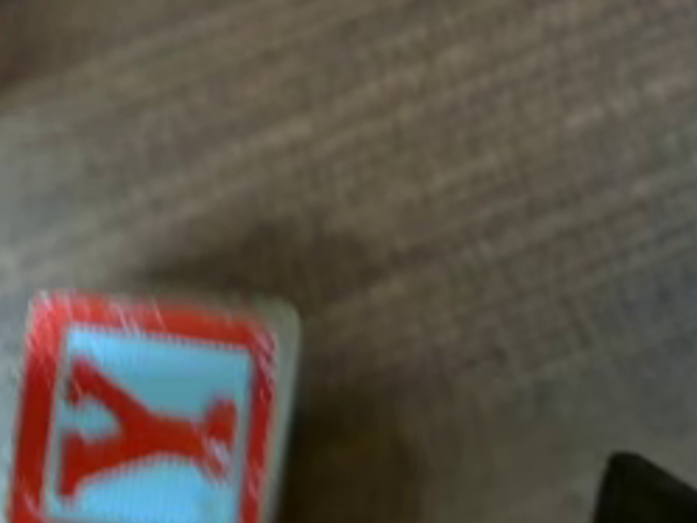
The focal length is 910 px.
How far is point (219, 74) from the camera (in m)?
0.140
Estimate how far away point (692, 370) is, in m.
0.127
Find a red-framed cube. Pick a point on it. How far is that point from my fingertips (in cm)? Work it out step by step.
Where the fingertips would meet: at (224, 496), depth ≈ 9.5 cm
Red-framed cube: at (158, 373), depth ≈ 11.1 cm
Ahead = object depth − fingertip depth = 11.1 − 9.5 = 1.6 cm
Right of the fingertips ≈ -0.8 cm
Down from the fingertips ≈ -0.9 cm
Distance = √(ahead² + right² + down²) = √(1.6² + (-0.8)² + (-0.9)²) = 2.0 cm
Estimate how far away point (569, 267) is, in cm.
13.1
